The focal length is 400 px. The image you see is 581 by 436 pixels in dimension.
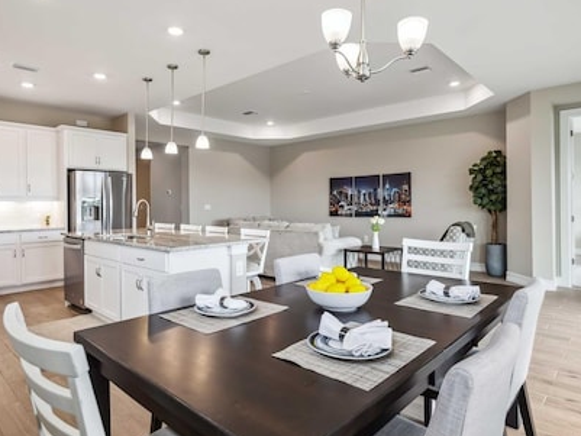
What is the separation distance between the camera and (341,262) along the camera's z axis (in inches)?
246

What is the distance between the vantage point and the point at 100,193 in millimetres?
5842

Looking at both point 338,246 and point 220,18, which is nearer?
point 220,18

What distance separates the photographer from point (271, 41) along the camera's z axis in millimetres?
3522

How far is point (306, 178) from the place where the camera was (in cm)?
946

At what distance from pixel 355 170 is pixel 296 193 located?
1686 mm

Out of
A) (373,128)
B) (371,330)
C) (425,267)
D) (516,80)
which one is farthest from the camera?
(373,128)

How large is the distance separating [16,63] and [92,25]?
4.74 ft

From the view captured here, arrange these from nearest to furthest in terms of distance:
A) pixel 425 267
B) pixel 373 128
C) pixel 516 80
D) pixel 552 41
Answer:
pixel 425 267 → pixel 552 41 → pixel 516 80 → pixel 373 128

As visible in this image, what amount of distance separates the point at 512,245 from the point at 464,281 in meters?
4.28

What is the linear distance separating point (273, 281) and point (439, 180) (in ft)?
12.3

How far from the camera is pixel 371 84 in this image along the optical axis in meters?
5.87

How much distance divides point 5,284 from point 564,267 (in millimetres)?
7412

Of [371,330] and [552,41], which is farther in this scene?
[552,41]

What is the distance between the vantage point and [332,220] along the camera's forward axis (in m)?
8.94

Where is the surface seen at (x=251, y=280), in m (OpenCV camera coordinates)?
(-0.44, 0.67, 4.40)

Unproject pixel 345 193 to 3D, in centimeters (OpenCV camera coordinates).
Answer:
(117, -55, 875)

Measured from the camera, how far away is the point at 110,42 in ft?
11.4

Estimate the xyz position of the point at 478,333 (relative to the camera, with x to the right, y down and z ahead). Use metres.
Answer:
(0.70, 0.43, 1.58)

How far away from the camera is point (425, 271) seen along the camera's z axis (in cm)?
281

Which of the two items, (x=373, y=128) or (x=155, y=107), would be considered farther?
(x=373, y=128)

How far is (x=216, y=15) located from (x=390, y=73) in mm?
3031

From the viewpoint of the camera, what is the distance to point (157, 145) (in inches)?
341
